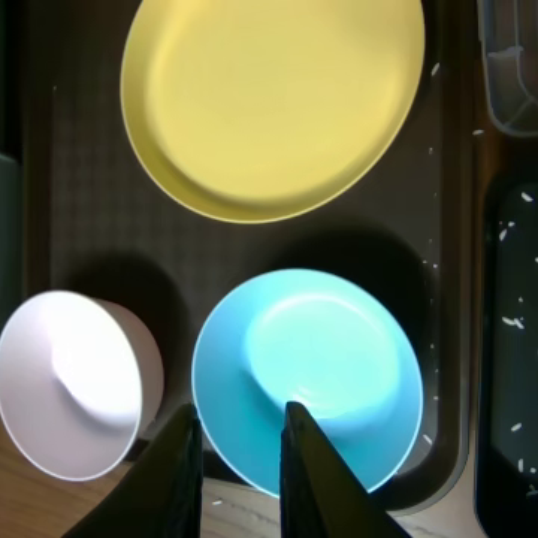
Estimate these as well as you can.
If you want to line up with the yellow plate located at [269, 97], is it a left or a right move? right
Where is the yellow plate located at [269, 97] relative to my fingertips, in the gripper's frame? 20 millimeters to the right, 42 millimeters up and 241 millimeters forward
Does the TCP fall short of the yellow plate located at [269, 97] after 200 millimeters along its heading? yes
